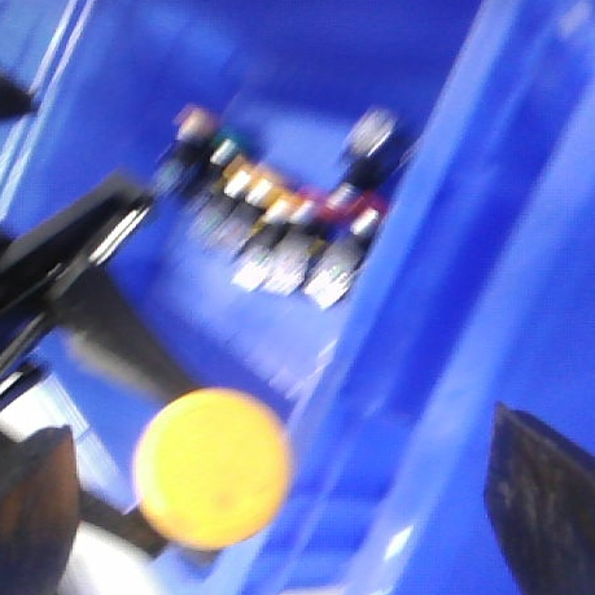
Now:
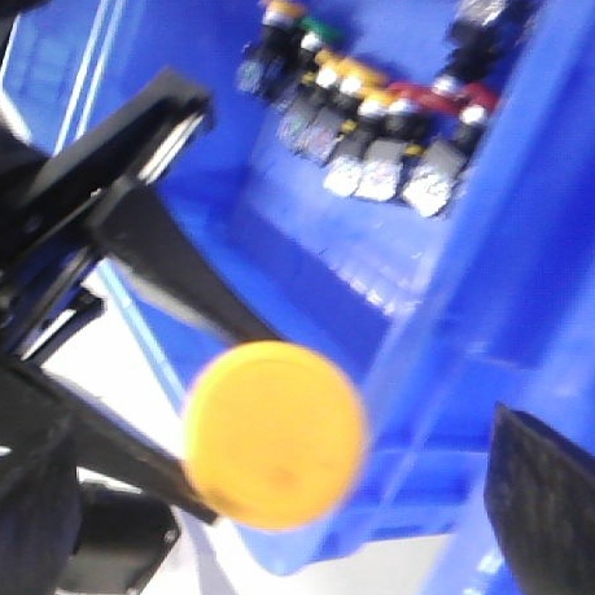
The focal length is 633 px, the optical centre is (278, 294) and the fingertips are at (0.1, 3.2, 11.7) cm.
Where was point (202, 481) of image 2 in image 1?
[158, 508]
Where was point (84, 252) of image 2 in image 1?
[36, 323]
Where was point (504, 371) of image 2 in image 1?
[393, 432]
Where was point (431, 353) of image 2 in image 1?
[336, 414]
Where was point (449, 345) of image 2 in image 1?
[350, 408]
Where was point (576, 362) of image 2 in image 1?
[454, 406]
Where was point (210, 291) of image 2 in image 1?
[153, 354]
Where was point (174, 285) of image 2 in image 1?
[122, 349]
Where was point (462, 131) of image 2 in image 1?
[359, 229]
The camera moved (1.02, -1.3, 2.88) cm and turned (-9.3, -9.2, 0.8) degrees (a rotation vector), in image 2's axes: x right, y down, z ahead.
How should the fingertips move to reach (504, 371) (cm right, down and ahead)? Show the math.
In image 1: (393, 432)
Lens distortion: small
With the camera's turn undone = (393, 432) rotated by (9.3, 9.2, -0.8) degrees = (500, 328)
Parallax in y = 328 - 371 = -43 px
Pixels from centre = 328 - 294 = 34 px
Depth = (focal length × move down - pixels from centre × move ahead) / parallax = (633 × (-1.3) - 34 × 2.88) / (-43) = (-822.9 - 97.92) / (-43) = -920.82 / (-43) = 21.4 cm
Right of the camera = (x - centre x) × depth / focal length = (504 - 278) × 21.4 / 633 = 7.6 cm
Down from the camera = (y - centre y) × depth / focal length = (371 - 294) × 21.4 / 633 = 2.6 cm
From the fingertips = (right, down, depth) - fingertips = (7.6, 2.6, 21.4) - (0.1, 3.2, 11.7) = (7.5, -0.6, 9.7) cm
Would closing now pinch that exact spot? no
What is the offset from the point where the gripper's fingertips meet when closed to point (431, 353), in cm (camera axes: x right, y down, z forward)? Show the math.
In image 1: (336, 414)
Lens distortion: small
With the camera's turn undone = (336, 414) rotated by (9.3, 9.2, -0.8) degrees = (440, 310)
Parallax in y = 310 - 353 = -43 px
Pixels from centre = 310 - 294 = 16 px
Depth = (focal length × move down - pixels from centre × move ahead) / parallax = (633 × (-1.3) - 16 × 2.88) / (-43) = (-822.9 - 46.08) / (-43) = -868.98 / (-43) = 20.2 cm
Right of the camera = (x - centre x) × depth / focal length = (431 - 278) × 20.2 / 633 = 4.9 cm
Down from the camera = (y - centre y) × depth / focal length = (353 - 294) × 20.2 / 633 = 1.9 cm
From the fingertips = (right, down, depth) - fingertips = (4.9, 1.9, 20.2) - (0.1, 3.2, 11.7) = (4.8, -1.3, 8.5) cm
Would closing now pinch that exact spot? no
